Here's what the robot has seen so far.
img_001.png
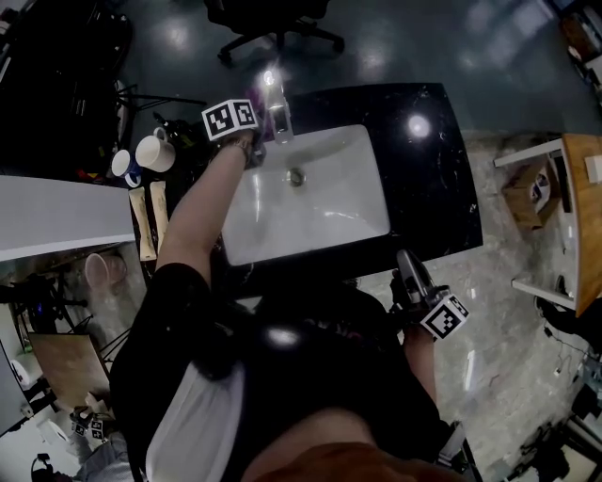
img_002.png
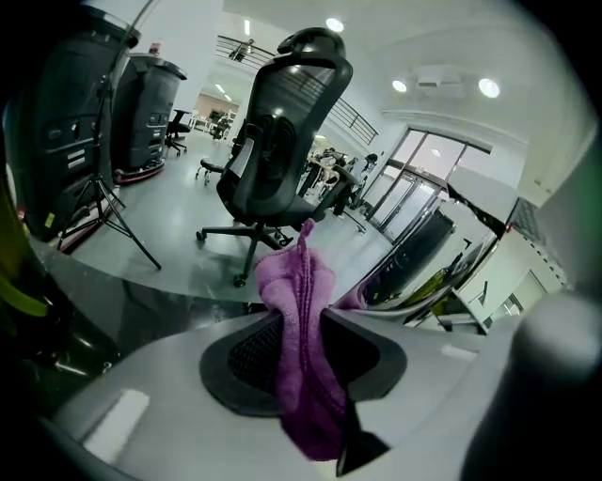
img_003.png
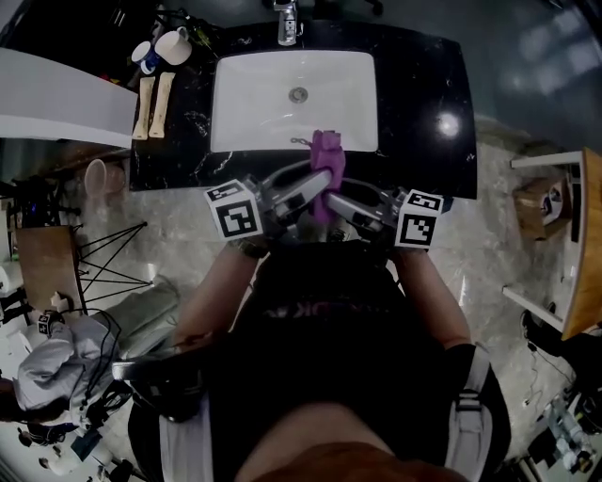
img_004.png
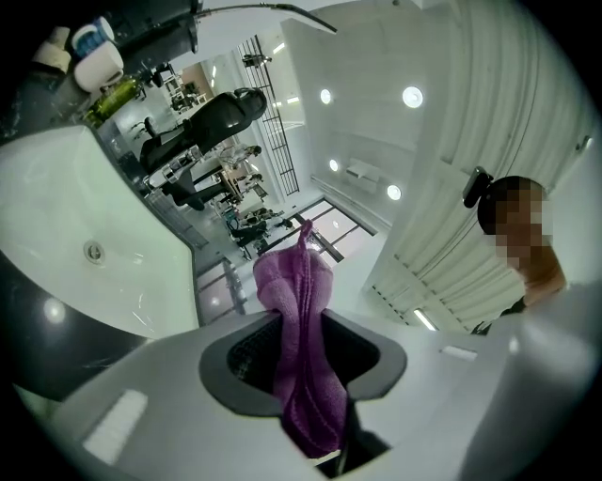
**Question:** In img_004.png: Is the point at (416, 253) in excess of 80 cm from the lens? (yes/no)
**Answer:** yes

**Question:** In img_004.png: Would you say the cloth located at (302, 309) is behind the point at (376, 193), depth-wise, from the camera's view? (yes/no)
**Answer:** no

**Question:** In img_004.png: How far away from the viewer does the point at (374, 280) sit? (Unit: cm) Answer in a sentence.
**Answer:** Relative to the camera, the point at (374, 280) sits at a depth of 312.9 cm.

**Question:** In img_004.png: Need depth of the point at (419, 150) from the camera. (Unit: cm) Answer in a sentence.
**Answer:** The point at (419, 150) sits 102.3 cm from the camera.

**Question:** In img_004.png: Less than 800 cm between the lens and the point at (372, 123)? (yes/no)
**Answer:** yes

